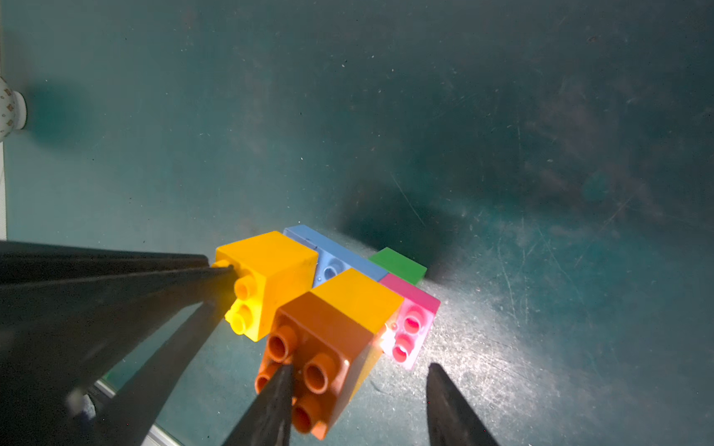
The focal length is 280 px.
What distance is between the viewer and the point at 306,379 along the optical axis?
0.269 feet

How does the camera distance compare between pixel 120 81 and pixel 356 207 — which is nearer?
pixel 356 207

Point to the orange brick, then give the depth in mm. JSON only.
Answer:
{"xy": [323, 337], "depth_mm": 86}

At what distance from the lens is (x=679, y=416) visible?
0.467 ft

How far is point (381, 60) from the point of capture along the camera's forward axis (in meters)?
0.179

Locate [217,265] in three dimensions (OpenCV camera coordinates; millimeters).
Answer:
(-61, 18, 121)

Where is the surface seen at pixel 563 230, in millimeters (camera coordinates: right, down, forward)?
(111, 4, 152)

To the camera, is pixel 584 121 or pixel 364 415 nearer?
pixel 584 121

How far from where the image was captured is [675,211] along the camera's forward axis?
5.34 inches

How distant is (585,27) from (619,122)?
0.156 feet

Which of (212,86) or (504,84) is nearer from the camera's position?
(504,84)

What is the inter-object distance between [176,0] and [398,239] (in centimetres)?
26.8

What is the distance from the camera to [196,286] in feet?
0.332

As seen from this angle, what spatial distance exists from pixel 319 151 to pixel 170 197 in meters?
0.166

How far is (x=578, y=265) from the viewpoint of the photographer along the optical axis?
151 millimetres

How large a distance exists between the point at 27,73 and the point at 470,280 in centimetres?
54.6

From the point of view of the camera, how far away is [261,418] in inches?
2.73

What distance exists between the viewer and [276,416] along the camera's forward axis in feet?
0.245
